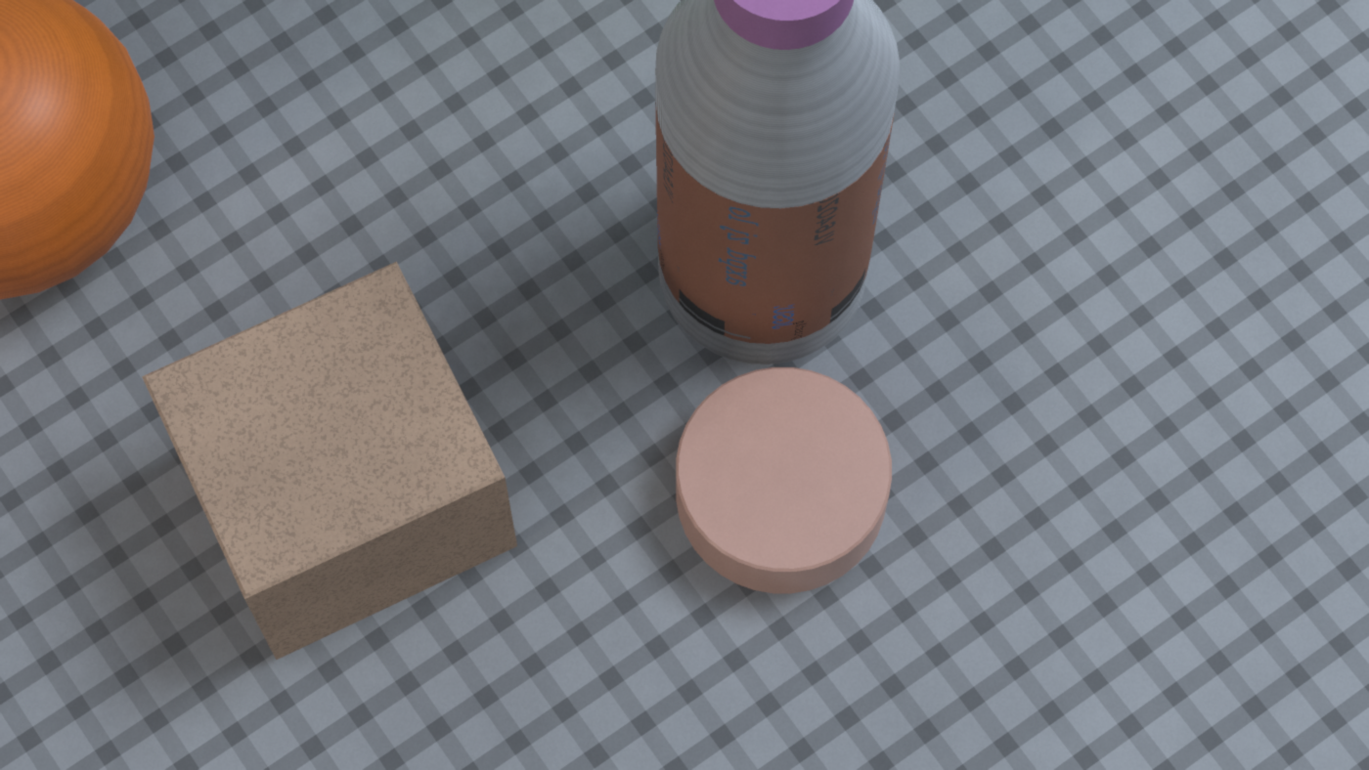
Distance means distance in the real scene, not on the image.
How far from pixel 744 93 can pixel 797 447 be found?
123 mm

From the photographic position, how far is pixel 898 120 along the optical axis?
2.468ft

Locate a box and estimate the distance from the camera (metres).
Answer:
(335, 459), 0.660 metres

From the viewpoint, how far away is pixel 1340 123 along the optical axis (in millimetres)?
752

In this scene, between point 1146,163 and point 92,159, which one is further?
point 1146,163

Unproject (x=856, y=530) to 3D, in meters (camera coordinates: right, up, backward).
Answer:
(0.042, -0.035, -0.692)

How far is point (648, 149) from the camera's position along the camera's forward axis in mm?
749

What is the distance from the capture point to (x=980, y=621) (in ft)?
2.314

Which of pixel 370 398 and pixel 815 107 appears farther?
pixel 370 398

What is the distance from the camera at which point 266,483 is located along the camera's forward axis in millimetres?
658

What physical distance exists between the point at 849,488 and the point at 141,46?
0.226 meters

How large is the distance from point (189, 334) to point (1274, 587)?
11.05 inches

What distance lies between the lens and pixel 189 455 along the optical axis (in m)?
0.660

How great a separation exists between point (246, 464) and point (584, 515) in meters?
0.095

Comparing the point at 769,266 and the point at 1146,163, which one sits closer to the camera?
the point at 769,266

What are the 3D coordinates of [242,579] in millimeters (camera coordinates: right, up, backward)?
(-100, -44, -650)

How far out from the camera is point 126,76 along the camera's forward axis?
69.9cm

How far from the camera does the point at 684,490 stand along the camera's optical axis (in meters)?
0.696
